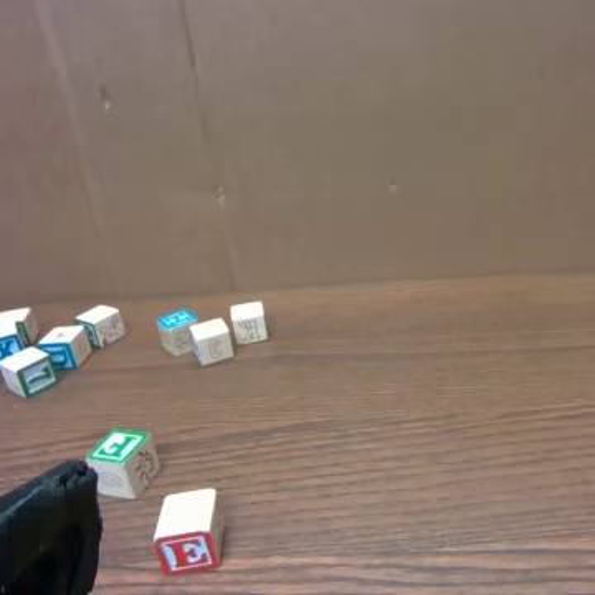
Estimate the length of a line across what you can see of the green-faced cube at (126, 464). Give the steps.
Actual size ≈ 4.8 cm
Edge pixels: (110, 430), (140, 495)
Size in pixels = √((140 − 110)² + (495 − 430)²) = 72 px
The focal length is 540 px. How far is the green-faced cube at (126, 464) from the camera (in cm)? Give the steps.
Distance = focal length × actual size / size in pixels = 540 × 4.8 / 72 = 36.0 cm
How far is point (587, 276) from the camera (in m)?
0.611
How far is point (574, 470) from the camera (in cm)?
34.6
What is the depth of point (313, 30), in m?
0.521
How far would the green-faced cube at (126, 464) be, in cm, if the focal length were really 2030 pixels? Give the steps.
Distance = focal length × actual size / size in pixels = 2030 × 4.8 / 72 = 135.3 cm
